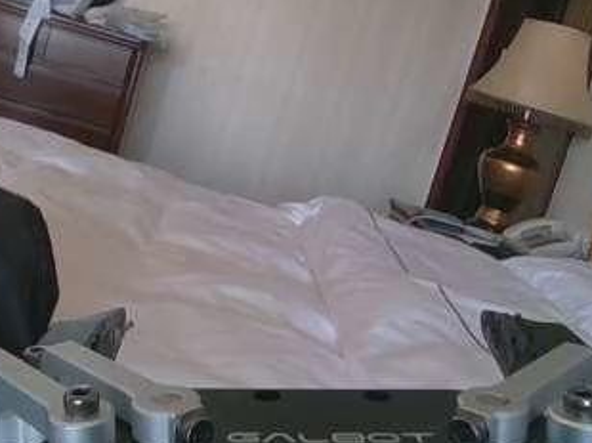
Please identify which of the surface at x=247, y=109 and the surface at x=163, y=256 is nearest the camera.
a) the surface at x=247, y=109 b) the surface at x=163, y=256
b
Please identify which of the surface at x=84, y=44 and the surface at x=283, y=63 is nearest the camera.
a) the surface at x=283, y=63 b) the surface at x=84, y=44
b
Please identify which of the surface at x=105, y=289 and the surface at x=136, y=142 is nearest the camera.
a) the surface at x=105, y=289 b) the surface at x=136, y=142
a
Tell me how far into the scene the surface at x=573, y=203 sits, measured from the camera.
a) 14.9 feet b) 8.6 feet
b
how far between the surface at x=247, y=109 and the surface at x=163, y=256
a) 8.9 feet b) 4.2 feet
a
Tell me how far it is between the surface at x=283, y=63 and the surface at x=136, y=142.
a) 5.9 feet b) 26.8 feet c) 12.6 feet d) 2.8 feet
d
